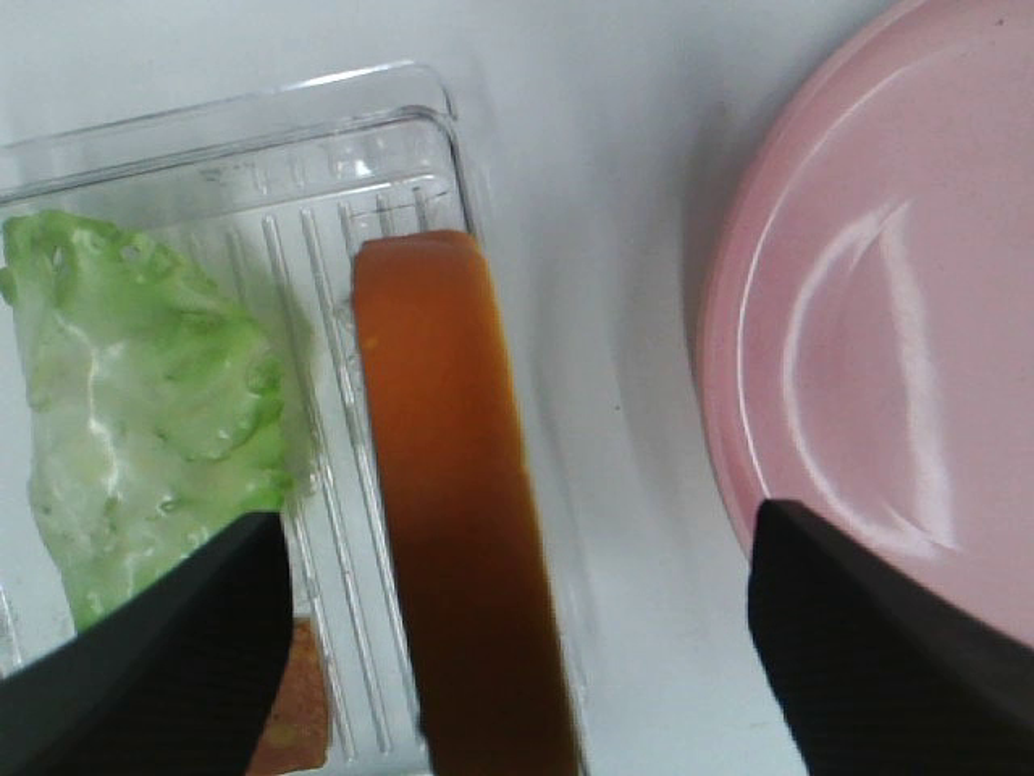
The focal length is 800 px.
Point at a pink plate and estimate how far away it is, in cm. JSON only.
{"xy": [871, 356], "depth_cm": 22.4}
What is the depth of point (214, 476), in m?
0.200
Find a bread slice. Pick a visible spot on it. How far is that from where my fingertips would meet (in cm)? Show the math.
Where the fingertips would meet: pixel (513, 562), depth ≈ 12.1 cm
Bread slice: pixel (461, 534), depth ≈ 9.4 cm
Forward = object depth - fingertip depth = 9.4 - 12.1 = -2.7 cm
Right of the fingertips ≈ -0.6 cm
Down from the fingertips ≈ -1.0 cm
Total distance = √(forward² + right² + down²) = √((-2.7)² + (-0.6)² + (-1.0)²) = 2.9 cm
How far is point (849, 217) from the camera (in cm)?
22.0
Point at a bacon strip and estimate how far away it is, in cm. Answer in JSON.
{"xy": [299, 721], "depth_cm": 23.3}
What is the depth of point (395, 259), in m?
0.105
